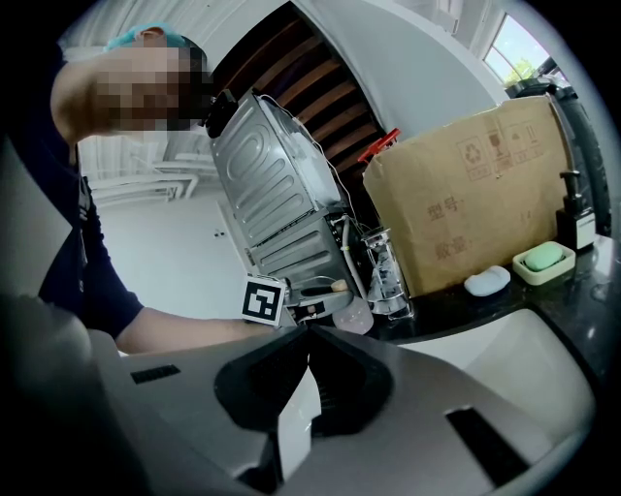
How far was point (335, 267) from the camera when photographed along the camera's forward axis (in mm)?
613

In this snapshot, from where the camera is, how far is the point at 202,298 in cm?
155.9

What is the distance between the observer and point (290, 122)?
0.715 metres

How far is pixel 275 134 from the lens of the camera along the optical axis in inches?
22.01

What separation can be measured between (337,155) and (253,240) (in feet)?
5.247

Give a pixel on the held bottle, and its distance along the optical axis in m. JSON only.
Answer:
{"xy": [356, 312], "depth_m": 0.257}

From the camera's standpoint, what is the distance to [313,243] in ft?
2.051

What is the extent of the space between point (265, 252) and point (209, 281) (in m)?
1.525

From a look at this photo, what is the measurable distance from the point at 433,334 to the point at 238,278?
232.0 centimetres

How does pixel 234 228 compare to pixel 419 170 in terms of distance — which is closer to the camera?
pixel 419 170

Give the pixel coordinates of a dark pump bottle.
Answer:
[573, 218]

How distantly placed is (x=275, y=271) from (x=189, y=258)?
5.338ft

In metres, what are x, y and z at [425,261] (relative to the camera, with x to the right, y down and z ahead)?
(0.214, 0.022, 0.233)

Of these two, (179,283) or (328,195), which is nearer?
(328,195)

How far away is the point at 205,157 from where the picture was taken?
1423 millimetres

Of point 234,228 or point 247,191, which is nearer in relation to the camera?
point 247,191

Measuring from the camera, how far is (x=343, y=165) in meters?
1.865

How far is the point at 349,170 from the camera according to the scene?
6.325ft

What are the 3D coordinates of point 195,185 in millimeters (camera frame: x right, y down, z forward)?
(-1630, -904, 1643)
